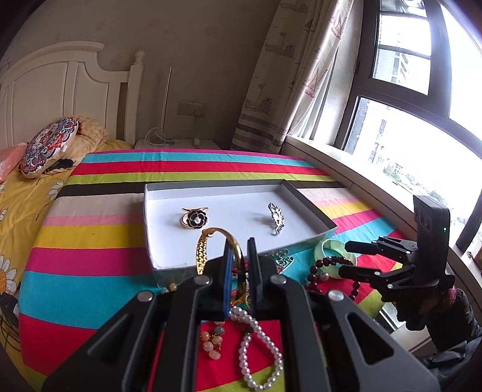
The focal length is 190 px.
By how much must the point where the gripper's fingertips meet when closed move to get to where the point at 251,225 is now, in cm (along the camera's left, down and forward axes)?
(-1.9, 0.8, 16.7)

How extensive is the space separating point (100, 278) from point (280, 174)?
0.498 m

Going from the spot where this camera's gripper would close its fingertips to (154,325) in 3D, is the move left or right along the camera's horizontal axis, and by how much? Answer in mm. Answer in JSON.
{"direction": "left", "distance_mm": 35}

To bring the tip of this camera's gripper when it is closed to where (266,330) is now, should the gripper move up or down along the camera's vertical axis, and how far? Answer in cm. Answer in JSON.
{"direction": "down", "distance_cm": 10.0}

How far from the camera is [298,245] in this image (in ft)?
0.809

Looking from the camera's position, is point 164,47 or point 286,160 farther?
point 164,47

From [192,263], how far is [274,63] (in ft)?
3.468

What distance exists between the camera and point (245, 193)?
0.378 metres

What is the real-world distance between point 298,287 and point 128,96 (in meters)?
1.177

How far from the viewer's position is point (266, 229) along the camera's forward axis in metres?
0.296

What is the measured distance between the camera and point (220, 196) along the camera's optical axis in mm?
347

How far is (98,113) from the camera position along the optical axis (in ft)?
2.540

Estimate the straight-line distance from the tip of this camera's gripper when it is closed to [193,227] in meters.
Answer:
0.141

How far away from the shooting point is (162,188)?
29.2 cm

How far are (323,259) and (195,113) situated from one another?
114.6 cm

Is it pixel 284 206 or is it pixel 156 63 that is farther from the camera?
pixel 156 63

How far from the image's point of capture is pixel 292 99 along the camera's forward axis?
72.8 cm

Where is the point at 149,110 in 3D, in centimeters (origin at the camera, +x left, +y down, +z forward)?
(55.2, -54.0, 94.7)

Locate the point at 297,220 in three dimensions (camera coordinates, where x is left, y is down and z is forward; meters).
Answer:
(-0.108, 0.040, 0.338)

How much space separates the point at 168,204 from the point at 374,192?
60.0 cm

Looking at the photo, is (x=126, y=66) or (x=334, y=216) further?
(x=126, y=66)

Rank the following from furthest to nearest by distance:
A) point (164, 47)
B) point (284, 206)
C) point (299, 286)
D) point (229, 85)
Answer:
point (229, 85) > point (164, 47) > point (284, 206) > point (299, 286)

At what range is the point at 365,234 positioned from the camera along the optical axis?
34.8cm

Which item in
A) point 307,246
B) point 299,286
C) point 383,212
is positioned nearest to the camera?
point 299,286

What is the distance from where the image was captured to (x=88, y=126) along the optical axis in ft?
2.314

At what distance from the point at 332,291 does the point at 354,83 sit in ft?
4.112

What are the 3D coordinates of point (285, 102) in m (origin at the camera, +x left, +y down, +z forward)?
(-0.229, -0.484, 0.824)
